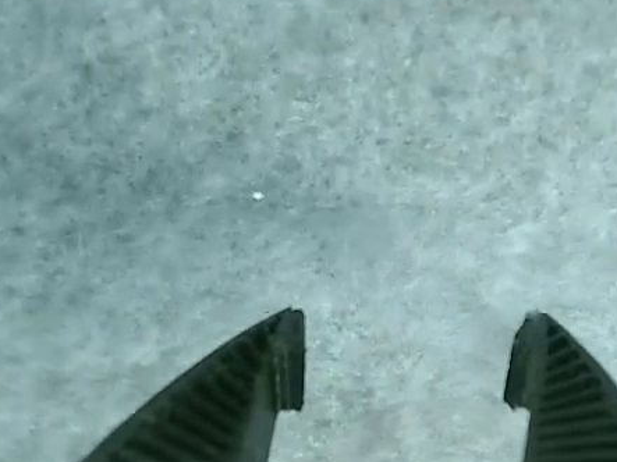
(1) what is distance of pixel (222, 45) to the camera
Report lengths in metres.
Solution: 0.145 metres
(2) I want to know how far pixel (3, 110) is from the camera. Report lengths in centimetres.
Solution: 15.1 centimetres
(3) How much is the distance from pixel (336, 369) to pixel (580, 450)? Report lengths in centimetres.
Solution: 8.6 centimetres
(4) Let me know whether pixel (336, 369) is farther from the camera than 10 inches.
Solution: no
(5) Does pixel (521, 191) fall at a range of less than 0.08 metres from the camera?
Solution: no
